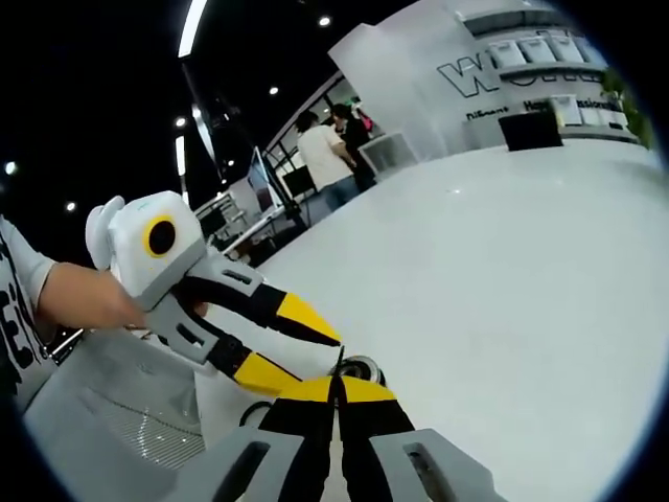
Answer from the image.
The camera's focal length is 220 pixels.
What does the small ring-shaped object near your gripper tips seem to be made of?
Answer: It seems to be made of shiny metal.
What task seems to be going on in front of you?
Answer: Two yellow-tipped grippers, one of them held by a person, seem to be handling a small round object at the table.
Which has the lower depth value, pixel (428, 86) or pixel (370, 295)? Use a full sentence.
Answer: Of pixel (428, 86) and pixel (370, 295), the one in front from the camera's view is pixel (370, 295).
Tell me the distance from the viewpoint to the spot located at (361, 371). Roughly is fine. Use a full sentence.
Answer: Looking through the camera, the spot located at (361, 371) is about 14cm away.
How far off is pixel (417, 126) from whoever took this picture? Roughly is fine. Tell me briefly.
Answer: Pixel (417, 126) is at a depth of 197cm.
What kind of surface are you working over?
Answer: You are working over a smooth, white tabletop in an indoor space with a dark ceiling.
